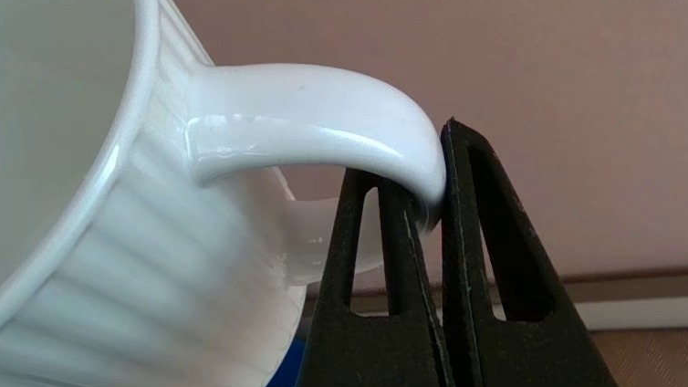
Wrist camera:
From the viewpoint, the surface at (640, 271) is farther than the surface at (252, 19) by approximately 12.4 centimeters.
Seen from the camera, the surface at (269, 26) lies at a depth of 29.5 centimeters.
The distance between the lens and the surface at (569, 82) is 27.8 centimeters.
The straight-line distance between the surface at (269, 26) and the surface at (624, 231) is 26.1 centimeters.
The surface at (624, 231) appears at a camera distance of 37.7 centimeters.
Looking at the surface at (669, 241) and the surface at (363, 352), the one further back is the surface at (669, 241).
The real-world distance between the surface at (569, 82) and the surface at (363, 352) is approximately 23.8 centimeters.
